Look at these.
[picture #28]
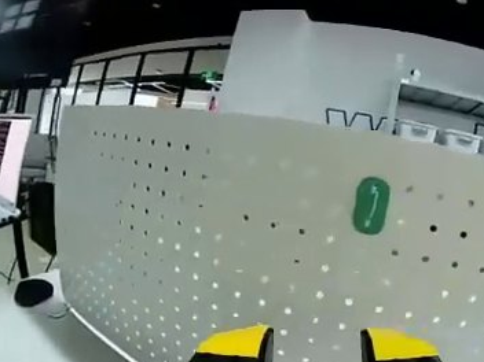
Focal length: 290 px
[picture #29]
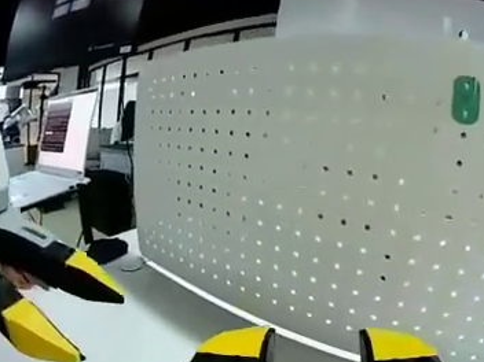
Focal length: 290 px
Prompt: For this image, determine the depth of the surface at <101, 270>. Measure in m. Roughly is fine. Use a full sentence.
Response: The scene depth at the surface at <101, 270> is 0.2 metres.

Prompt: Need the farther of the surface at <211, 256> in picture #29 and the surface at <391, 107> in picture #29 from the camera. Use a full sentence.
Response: Seen from the camera, of the surface at <211, 256> in picture #29 and the surface at <391, 107> in picture #29 the further one is the surface at <211, 256> in picture #29.

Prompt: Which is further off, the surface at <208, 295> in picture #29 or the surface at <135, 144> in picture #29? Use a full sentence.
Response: Seen from the camera, of the surface at <208, 295> in picture #29 and the surface at <135, 144> in picture #29 the further one is the surface at <135, 144> in picture #29.

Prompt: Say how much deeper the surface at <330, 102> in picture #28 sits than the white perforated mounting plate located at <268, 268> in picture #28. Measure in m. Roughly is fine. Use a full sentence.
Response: Seen from the camera, the surface at <330, 102> in picture #28 lies further off than the white perforated mounting plate located at <268, 268> in picture #28 by about 2.2 metres.

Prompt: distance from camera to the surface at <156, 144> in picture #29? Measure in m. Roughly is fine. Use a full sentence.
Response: The picture puts the surface at <156, 144> in picture #29 at a depth of 0.5 metres.

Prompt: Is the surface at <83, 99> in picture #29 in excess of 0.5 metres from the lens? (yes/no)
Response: yes

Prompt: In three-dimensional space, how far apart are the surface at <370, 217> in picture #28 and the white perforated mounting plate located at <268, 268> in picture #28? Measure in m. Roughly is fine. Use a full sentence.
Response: Going straight from the surface at <370, 217> in picture #28 to the white perforated mounting plate located at <268, 268> in picture #28 covers 0.1 metres.

